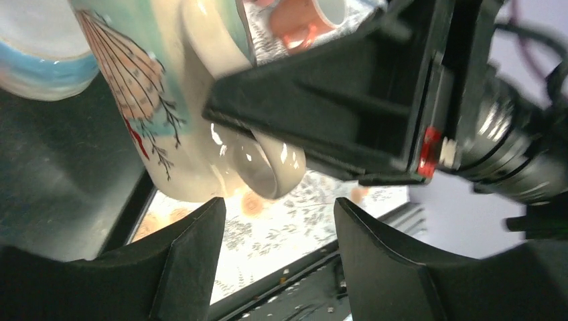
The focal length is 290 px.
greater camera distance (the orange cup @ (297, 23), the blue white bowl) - The orange cup
